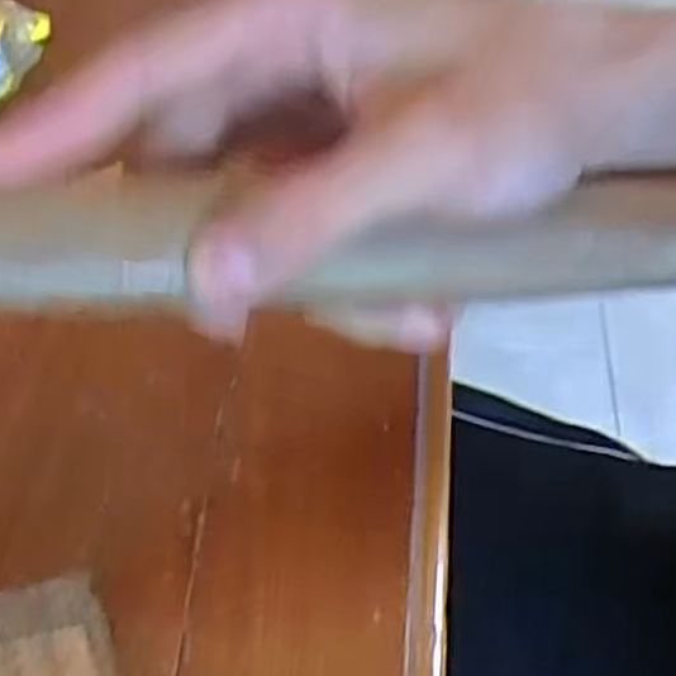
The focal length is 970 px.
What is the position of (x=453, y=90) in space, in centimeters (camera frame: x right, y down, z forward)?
(2.5, -5.3, 22.3)

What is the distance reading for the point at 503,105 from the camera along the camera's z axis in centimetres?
22.6

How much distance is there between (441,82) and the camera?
8.79 inches

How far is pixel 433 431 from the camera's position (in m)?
0.274

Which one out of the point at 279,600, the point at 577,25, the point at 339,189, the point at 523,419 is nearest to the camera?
the point at 339,189

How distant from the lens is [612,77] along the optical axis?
0.815 feet

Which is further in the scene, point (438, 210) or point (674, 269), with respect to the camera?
point (674, 269)

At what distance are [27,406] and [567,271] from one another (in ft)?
0.582

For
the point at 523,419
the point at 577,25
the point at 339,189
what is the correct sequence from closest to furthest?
1. the point at 339,189
2. the point at 577,25
3. the point at 523,419

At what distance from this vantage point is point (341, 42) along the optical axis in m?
0.229

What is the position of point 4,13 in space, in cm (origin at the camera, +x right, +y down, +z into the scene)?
(-13.4, -12.8, 40.1)

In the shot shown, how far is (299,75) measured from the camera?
23.5cm

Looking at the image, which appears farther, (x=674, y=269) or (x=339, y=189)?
(x=674, y=269)

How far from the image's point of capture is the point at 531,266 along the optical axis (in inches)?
9.97

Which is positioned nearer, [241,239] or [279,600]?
[241,239]

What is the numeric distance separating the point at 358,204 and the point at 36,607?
0.412 ft

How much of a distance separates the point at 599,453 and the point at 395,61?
0.347m

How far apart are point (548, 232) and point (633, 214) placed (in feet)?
0.091

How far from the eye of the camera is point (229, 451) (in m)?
0.310

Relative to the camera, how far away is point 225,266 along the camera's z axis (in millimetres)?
220

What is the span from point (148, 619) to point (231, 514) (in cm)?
4.2

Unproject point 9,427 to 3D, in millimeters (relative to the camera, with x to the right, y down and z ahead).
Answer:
(-109, 30, 315)

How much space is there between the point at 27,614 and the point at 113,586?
53 mm
